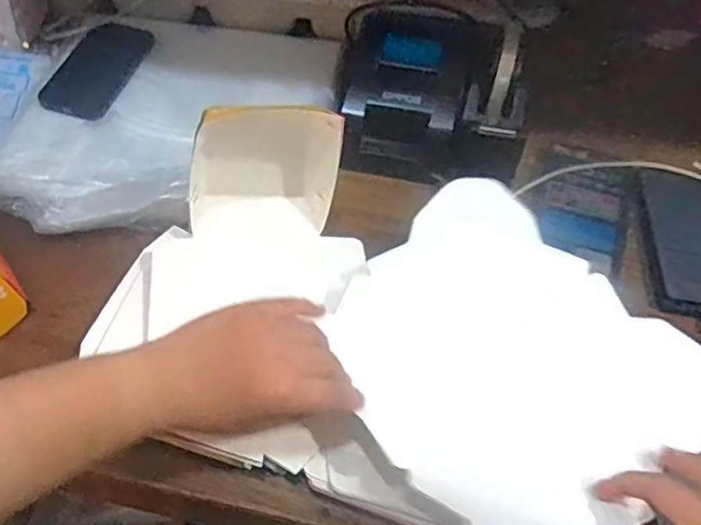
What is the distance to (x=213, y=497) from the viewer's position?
0.428m

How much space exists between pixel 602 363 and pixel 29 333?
45.8 cm

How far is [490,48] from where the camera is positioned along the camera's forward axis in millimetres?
637

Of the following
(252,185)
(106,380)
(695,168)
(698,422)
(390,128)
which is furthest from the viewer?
(695,168)

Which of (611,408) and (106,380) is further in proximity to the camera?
(611,408)

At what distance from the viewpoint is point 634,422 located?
0.482 m

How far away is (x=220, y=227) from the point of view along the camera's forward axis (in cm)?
52.8

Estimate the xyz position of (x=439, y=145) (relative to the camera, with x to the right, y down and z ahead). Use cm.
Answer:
(7.3, -10.3, 59.3)

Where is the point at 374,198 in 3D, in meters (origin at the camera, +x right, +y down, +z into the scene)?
(0.017, -0.055, 0.575)

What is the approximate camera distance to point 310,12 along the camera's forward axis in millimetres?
709

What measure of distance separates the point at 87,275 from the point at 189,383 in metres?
0.251

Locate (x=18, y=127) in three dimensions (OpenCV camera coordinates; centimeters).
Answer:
(-31.5, -12.9, 56.5)

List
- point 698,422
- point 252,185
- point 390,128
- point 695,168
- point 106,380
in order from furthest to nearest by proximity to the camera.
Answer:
1. point 695,168
2. point 390,128
3. point 252,185
4. point 698,422
5. point 106,380

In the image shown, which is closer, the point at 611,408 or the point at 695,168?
the point at 611,408

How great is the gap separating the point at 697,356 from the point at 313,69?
1.367 ft

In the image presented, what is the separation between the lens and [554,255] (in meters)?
0.514

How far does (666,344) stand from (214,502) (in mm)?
332

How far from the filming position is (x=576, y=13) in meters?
0.815

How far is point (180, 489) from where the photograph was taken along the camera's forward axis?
42.2 cm

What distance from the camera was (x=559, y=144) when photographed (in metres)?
0.682

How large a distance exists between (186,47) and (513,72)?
319mm

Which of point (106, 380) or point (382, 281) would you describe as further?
point (382, 281)

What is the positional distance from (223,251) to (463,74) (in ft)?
0.934
